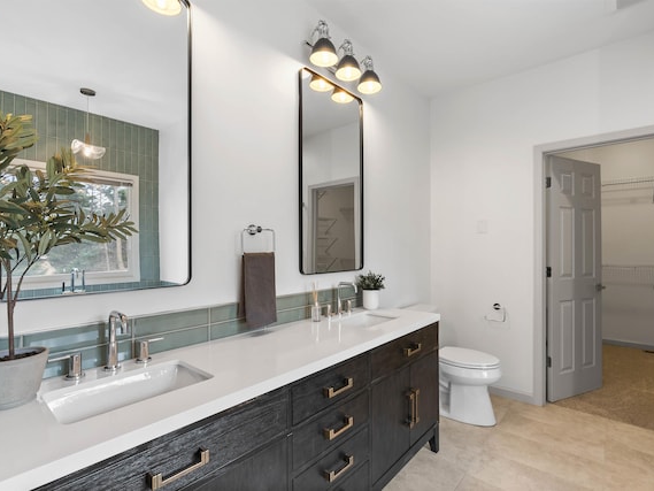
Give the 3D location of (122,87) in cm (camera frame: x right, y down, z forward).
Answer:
(-77, -60, 137)

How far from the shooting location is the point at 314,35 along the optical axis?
84.6 inches

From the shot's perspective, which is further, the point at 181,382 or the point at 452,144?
the point at 452,144

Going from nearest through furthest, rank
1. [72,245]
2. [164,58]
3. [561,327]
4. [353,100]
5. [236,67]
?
[72,245] → [164,58] → [236,67] → [353,100] → [561,327]

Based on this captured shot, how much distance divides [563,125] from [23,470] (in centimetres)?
340

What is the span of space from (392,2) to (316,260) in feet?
5.16

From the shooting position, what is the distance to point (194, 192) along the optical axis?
1.59m

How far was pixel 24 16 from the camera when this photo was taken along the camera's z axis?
1.18m

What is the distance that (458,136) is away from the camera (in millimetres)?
3230

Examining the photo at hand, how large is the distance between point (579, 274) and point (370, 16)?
2666 mm

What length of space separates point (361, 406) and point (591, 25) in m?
2.75

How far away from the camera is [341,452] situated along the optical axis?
1455 mm

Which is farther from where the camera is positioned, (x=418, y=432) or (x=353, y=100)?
(x=353, y=100)

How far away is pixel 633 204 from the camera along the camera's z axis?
4219 millimetres

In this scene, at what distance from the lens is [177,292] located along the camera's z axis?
4.99ft

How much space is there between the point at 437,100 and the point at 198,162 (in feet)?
8.52

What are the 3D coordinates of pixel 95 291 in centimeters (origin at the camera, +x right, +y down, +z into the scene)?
(-82, 16, 129)

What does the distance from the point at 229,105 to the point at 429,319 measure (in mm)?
1605

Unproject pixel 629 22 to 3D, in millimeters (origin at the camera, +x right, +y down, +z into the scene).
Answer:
(1947, -1434, 2246)

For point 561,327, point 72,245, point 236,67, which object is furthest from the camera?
point 561,327

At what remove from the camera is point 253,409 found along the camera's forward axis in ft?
3.62

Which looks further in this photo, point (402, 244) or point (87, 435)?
point (402, 244)

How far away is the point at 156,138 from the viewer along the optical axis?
1466mm
